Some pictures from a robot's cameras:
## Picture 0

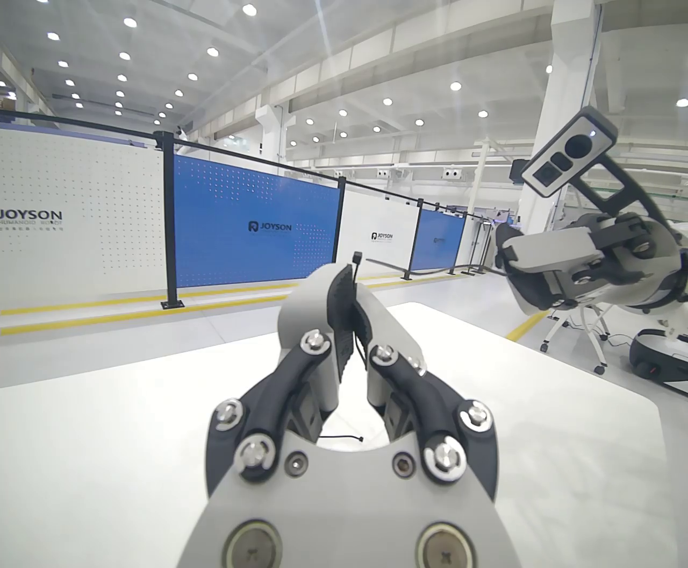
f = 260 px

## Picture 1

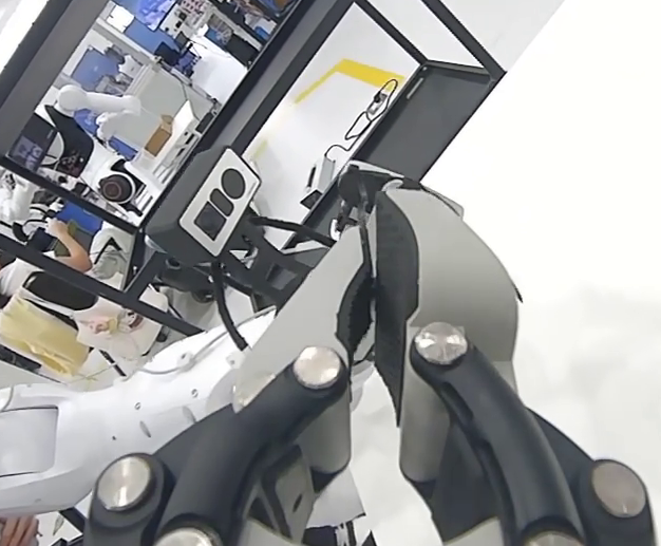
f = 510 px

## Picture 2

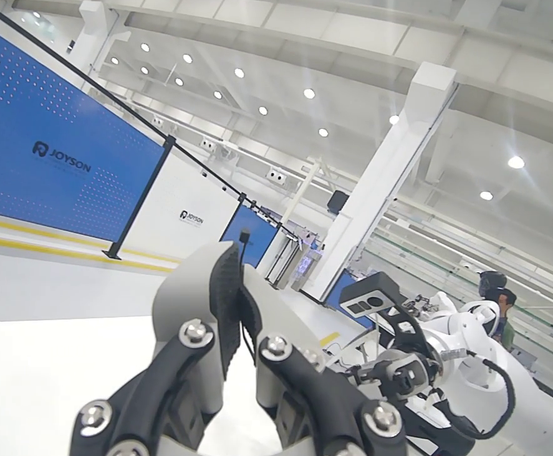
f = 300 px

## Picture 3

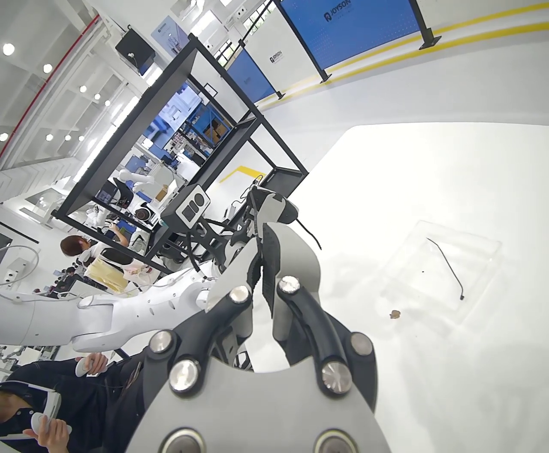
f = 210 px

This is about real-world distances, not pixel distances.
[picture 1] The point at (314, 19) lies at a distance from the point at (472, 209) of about 0.6m.
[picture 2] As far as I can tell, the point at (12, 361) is 0.3m from the camera.
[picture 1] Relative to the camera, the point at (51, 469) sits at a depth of 0.5m.
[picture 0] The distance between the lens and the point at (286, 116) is 6.3m.
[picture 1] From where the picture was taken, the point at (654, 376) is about 0.3m away.
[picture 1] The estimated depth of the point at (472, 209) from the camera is 0.5m.
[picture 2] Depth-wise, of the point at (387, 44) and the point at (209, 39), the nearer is the point at (387, 44).
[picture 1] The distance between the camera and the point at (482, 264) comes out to 0.1m.
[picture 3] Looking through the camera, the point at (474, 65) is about 1.3m away.
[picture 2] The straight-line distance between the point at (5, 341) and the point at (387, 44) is 5.3m.
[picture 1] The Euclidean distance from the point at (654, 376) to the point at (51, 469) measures 0.5m.
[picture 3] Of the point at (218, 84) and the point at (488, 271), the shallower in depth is the point at (488, 271).
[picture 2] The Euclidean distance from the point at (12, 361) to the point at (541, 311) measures 6.5m.
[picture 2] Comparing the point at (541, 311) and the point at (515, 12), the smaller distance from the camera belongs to the point at (515, 12).
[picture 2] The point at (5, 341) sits 0.3m from the camera.
